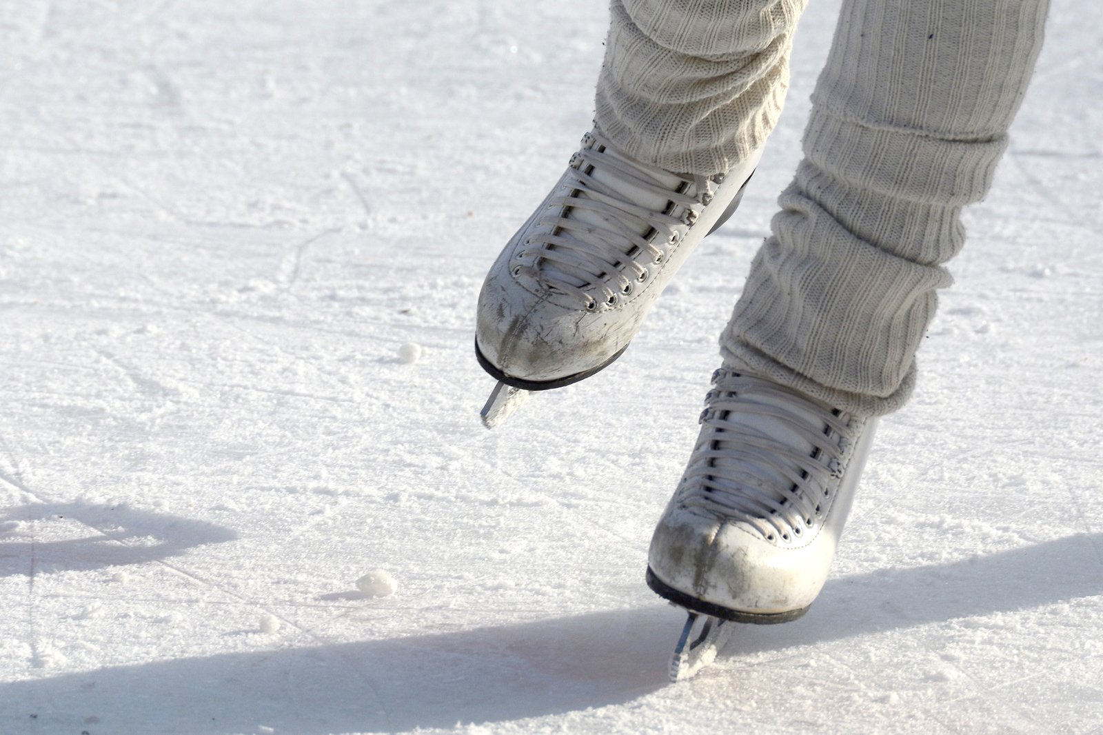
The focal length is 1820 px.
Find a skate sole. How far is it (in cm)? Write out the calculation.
Position in the image: (717, 608)
Edge pixels: (648, 585), (797, 618)
Size in the image = sqrt((797 - 648)**2 + (618 - 585)**2) = 153 px
Real size ~ 8.7 cm
Distance = focal length * real size / size in the image = 1820 * 8.7 / 153 = 103.5 cm
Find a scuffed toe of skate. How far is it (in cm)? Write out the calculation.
Position in the image: (729, 569)
Edge pixels: (652, 543), (815, 596)
Size in the image = sqrt((815 - 652)**2 + (596 - 543)**2) = 171 px
Real size ~ 9.8 cm
Distance = focal length * real size / size in the image = 1820 * 9.8 / 171 = 104.3 cm
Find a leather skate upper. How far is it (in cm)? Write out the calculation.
Position in the image: (593, 263)
Edge pixels: (491, 364), (753, 157)
Size in the image = sqrt((753 - 491)**2 + (364 - 157)**2) = 334 px
Real size ~ 21.7 cm
Distance = focal length * real size / size in the image = 1820 * 21.7 / 334 = 118.2 cm
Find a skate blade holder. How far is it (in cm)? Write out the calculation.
Position in the image: (698, 645)
Edge pixels: (671, 680), (720, 618)
Size in the image = sqrt((720 - 671)**2 + (680 - 618)**2) = 79 px
Real size ~ 4.7 cm
Distance = focal length * real size / size in the image = 1820 * 4.7 / 79 = 108.3 cm
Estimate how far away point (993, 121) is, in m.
1.04
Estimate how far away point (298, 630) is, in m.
1.11
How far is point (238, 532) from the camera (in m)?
1.21
